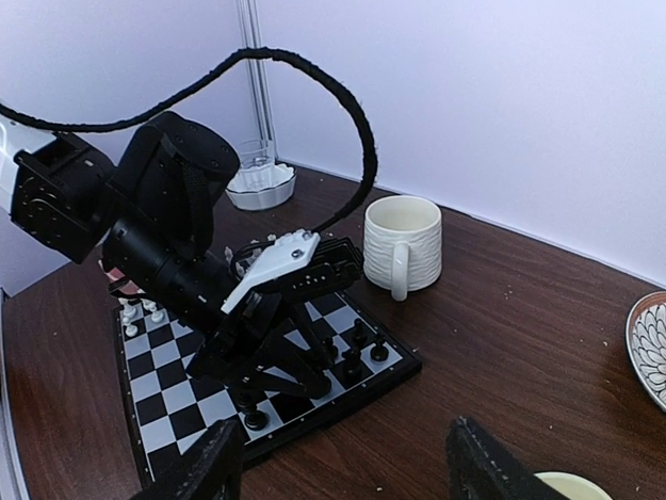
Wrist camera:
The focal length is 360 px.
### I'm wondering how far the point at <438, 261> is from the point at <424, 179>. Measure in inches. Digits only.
9.9

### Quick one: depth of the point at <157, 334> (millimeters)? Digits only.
383

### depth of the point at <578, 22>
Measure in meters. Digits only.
0.330

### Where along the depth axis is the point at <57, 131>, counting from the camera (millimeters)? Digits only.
213

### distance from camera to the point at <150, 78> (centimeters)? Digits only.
62.7

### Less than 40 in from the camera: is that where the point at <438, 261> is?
yep

